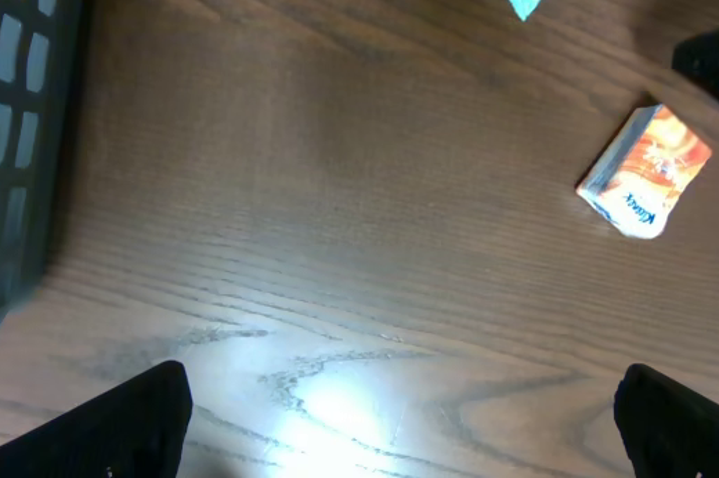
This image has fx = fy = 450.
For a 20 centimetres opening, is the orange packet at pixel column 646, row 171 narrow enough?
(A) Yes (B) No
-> A
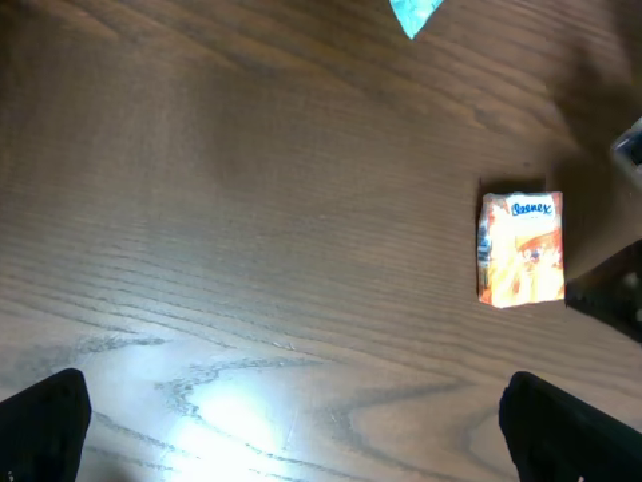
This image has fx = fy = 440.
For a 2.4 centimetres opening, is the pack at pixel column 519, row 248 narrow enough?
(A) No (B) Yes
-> A
